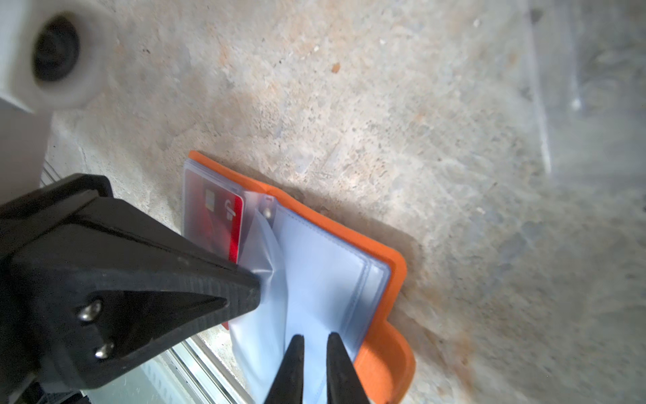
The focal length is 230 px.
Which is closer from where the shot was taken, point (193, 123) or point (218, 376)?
point (193, 123)

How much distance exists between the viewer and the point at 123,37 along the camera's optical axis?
0.541 ft

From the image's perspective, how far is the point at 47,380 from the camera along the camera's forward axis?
0.282 ft

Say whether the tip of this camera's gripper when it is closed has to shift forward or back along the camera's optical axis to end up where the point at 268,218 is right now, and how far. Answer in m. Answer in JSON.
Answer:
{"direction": "forward", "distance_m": 0.024}

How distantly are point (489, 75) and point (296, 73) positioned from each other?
73 millimetres

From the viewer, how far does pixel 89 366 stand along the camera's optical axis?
9.0cm

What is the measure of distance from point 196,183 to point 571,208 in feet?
0.541

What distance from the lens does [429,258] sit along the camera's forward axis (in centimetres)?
9.0

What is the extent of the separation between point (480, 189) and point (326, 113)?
65 millimetres

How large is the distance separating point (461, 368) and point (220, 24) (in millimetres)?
189

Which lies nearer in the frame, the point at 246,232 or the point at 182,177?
the point at 246,232

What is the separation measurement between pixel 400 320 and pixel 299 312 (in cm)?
4.8

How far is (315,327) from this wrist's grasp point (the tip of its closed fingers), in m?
0.014

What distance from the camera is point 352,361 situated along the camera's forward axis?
9.9 centimetres

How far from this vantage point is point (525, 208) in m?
0.072

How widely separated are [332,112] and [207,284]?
88 mm

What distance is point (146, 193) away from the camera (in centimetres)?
19.6

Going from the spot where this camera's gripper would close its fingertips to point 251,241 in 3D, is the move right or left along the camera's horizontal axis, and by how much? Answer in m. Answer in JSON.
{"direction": "left", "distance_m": 0.030}

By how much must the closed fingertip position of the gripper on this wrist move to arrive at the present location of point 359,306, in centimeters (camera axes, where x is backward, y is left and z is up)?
(0.0, -2.1, 1.6)

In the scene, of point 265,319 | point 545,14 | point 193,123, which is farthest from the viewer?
point 193,123

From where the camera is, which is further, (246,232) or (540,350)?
(246,232)

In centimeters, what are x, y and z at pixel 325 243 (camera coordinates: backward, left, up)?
(-10.1, -0.6, -1.1)

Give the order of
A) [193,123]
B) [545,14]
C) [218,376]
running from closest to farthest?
[545,14]
[193,123]
[218,376]

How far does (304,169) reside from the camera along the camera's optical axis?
0.111 m

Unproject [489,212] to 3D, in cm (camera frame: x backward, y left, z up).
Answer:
(-7.7, -6.1, 0.2)

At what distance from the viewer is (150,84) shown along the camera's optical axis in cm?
16.0

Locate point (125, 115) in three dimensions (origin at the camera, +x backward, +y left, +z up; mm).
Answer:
(-186, 153, 79)
